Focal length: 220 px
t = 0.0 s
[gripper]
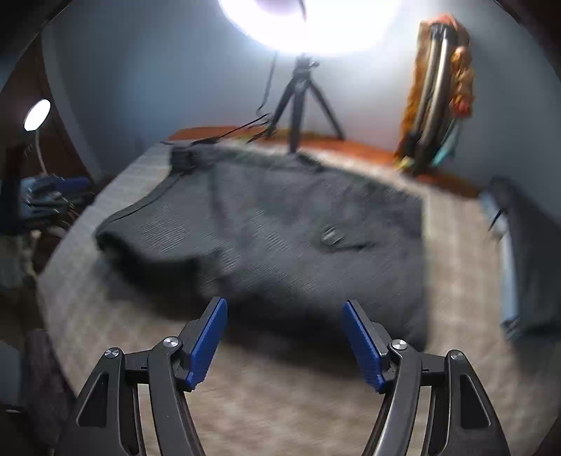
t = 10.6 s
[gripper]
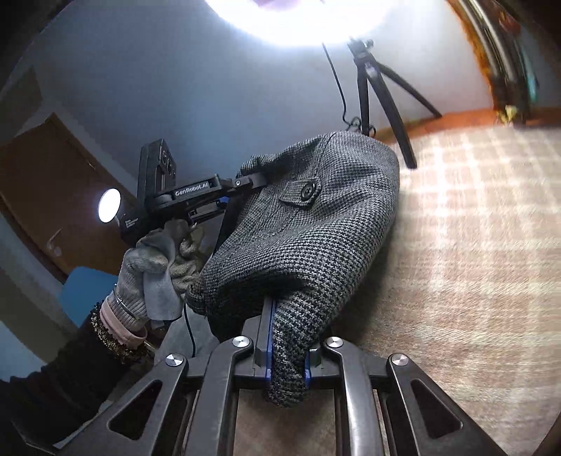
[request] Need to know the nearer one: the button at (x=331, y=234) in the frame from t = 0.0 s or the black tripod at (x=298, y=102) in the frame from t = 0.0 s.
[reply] The button
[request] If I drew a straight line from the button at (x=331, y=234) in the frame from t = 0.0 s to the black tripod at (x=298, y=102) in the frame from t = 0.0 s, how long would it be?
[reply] About 0.224 m
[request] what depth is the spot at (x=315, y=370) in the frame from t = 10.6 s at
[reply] About 0.068 m
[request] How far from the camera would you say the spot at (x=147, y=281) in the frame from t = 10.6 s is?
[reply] About 0.195 m
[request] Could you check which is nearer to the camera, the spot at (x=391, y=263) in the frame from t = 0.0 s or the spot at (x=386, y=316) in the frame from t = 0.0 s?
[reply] The spot at (x=386, y=316) in the frame from t = 0.0 s
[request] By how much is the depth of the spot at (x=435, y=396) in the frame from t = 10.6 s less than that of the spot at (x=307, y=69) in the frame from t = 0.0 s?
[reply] 0.218 m
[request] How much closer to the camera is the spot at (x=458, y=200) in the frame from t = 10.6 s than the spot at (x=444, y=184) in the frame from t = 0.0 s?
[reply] 0.157 m
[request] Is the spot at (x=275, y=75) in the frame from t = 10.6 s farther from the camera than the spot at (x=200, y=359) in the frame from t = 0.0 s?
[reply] Yes
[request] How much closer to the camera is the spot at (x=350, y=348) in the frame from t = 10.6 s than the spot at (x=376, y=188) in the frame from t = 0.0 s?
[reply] 0.158 m
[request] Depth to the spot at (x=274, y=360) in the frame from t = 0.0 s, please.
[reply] About 0.165 m
